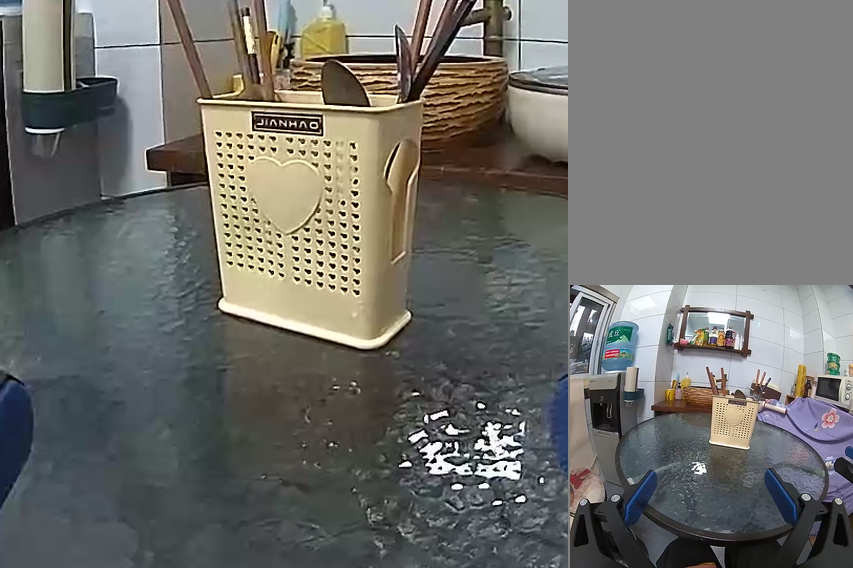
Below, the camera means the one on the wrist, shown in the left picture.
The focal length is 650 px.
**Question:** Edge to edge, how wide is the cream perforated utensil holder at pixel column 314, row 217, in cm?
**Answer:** 14.0 cm.

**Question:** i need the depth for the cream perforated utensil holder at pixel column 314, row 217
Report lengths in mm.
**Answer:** 409 mm.

